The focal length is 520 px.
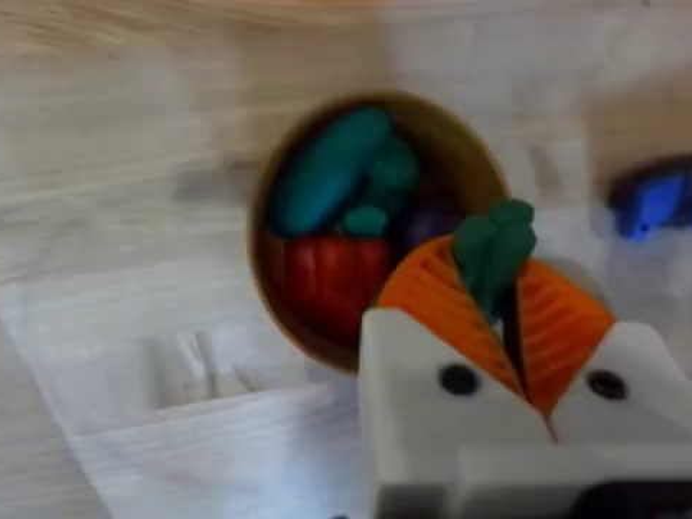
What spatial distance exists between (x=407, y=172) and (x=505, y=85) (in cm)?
15.1

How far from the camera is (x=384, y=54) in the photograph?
1.269 ft

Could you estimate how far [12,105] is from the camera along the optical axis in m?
0.353

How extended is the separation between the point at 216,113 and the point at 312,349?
0.192 m

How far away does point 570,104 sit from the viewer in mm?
403

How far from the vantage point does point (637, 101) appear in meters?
0.411

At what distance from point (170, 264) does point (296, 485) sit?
0.170 m

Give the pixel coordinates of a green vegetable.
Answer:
[492,253]

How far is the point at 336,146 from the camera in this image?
0.281 meters

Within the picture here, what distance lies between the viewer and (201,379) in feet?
1.148

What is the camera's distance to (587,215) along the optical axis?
0.396m

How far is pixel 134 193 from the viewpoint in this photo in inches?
14.09

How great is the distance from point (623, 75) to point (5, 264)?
1.538 feet

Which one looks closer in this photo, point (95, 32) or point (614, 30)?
point (95, 32)

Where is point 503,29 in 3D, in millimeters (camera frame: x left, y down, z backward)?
(-120, -175, -401)

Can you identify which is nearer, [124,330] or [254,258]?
[254,258]

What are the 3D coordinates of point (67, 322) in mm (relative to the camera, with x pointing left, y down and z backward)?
(183, 41, -345)

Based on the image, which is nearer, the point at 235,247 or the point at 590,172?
the point at 235,247
